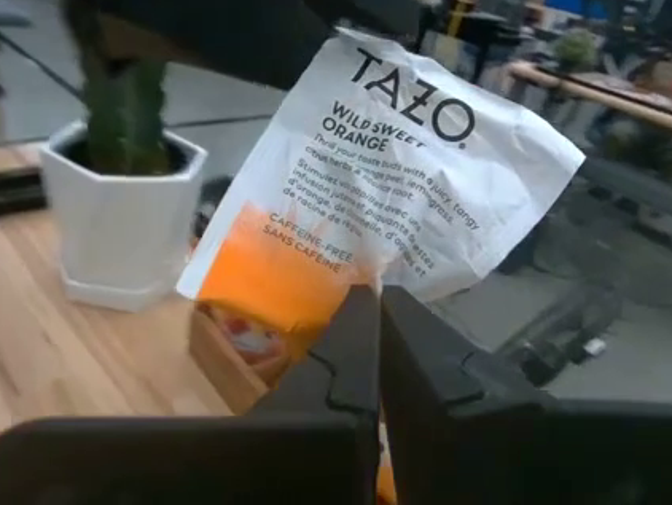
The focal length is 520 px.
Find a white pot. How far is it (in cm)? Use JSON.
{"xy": [123, 215], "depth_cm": 43.7}
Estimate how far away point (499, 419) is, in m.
0.05
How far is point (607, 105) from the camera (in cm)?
223.5
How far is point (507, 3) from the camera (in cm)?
298.1
